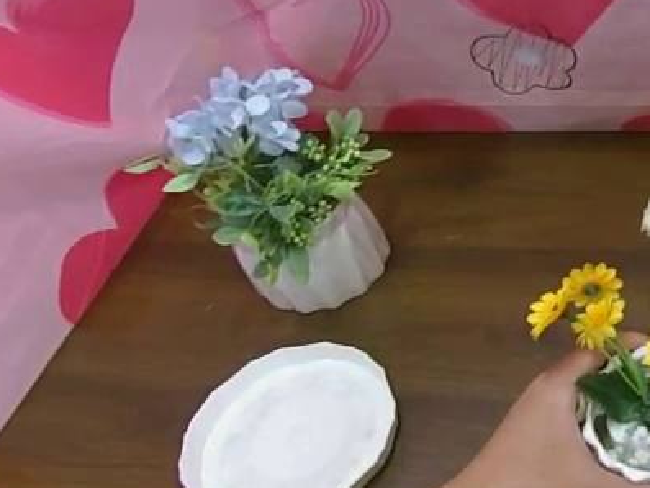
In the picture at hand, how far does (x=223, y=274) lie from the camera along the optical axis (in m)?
0.697

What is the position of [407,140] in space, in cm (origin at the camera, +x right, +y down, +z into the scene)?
(7.2, -10.9, 74.1)

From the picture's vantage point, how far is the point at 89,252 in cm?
71.1

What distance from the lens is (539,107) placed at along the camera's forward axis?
2.128 ft

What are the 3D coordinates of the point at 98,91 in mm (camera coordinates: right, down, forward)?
(-168, -135, 690)

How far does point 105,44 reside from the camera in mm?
670

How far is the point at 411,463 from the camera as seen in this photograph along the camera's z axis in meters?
0.530

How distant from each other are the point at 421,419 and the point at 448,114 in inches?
12.00

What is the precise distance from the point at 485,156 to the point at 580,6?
20.3cm

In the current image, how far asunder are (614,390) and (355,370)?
200 mm

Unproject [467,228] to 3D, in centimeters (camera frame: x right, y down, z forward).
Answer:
(11.2, -1.3, 64.2)

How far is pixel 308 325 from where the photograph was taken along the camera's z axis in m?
0.622

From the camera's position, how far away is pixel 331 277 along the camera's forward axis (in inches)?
23.85

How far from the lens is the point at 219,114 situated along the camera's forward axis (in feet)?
1.776

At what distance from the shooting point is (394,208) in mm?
688
